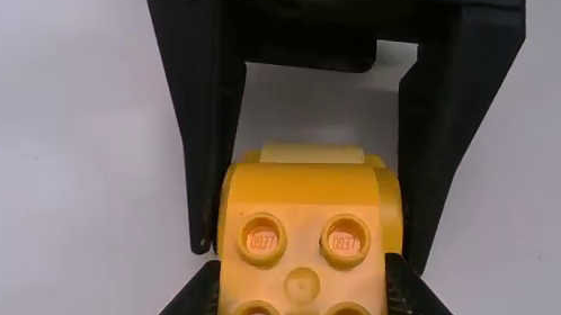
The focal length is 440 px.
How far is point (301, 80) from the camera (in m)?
0.20
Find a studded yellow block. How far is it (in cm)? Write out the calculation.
Position in the image: (311, 219)
Opposite edges: (222, 264), (384, 273)
Size in the image = √((384 - 222)² + (273 - 264)²) = 162 px
Actual size ≈ 3.1 cm
Depth = focal length · actual size / size in the image = 440 · 3.1 / 162 = 8.4 cm
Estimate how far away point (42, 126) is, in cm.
18.3
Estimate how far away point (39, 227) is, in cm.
16.0
